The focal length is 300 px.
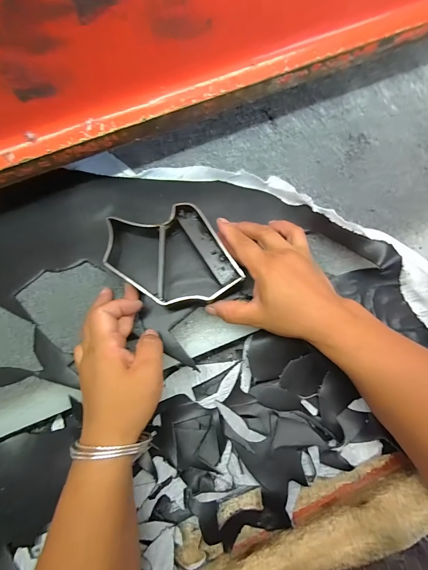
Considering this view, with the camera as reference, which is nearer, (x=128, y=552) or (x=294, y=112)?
(x=128, y=552)

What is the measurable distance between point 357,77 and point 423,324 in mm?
327

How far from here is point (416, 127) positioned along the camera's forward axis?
37.8 centimetres

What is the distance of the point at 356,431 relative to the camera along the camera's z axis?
1.004 feet

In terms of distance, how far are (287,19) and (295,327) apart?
58.7 centimetres

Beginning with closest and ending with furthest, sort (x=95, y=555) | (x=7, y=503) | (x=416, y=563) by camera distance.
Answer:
(x=95, y=555) → (x=416, y=563) → (x=7, y=503)

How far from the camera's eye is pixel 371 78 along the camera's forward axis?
15.42 inches

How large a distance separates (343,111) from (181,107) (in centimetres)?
21.8

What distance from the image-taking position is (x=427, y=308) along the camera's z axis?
0.318 metres

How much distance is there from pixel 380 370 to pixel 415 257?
14.4cm

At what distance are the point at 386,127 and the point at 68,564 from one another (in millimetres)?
541

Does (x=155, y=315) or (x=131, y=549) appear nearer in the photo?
(x=131, y=549)

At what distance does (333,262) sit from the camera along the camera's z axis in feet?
1.117

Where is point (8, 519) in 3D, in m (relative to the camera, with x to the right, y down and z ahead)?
(-0.209, 0.239, 0.302)

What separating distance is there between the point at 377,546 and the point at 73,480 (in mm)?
266

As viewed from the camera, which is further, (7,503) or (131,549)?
(7,503)

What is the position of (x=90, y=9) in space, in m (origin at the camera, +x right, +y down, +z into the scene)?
(-0.090, -0.201, 0.217)

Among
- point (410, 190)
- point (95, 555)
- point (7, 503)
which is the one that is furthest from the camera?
point (410, 190)

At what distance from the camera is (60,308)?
1.074ft

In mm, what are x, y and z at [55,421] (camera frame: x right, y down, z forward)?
(-175, 151, 329)

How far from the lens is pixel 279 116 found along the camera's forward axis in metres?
0.381

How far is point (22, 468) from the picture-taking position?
30.9cm

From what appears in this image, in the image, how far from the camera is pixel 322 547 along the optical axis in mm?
266
